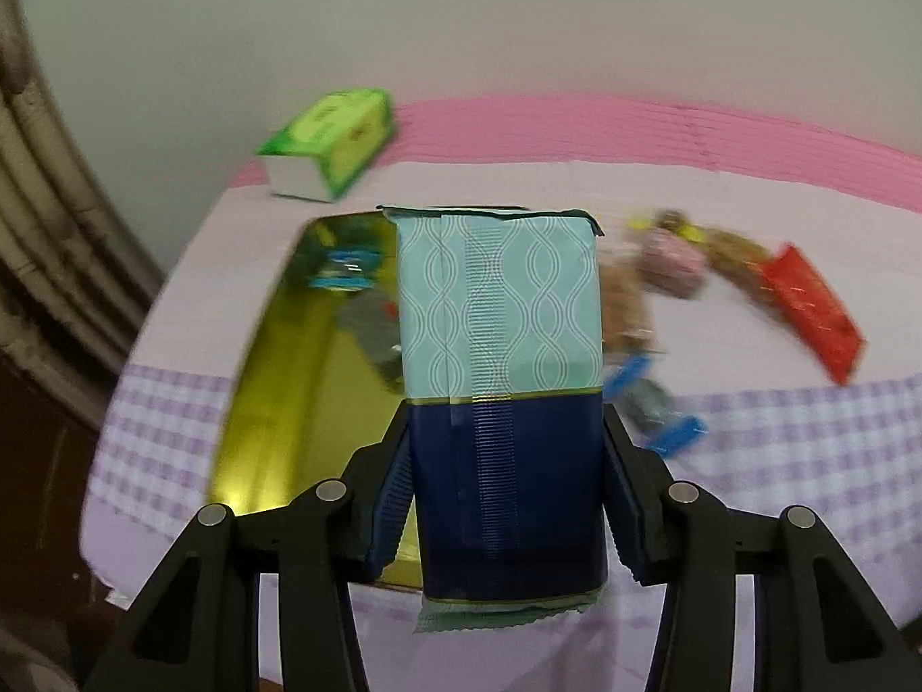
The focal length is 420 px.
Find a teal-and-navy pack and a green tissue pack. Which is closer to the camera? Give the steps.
Teal-and-navy pack: at (498, 289), depth ≈ 10.3 cm
Green tissue pack: at (318, 155), depth ≈ 34.1 cm
Compare the depths: 10.3 < 34.1
Closer to the camera: teal-and-navy pack
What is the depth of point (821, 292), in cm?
25.9
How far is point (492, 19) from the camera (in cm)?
40.3
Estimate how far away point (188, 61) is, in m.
0.397
